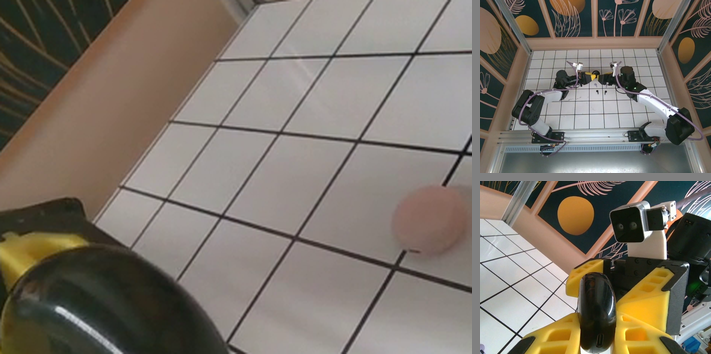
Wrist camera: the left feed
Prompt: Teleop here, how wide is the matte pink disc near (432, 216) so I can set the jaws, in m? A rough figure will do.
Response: 0.05 m

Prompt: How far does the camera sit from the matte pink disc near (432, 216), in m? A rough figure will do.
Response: 0.39 m

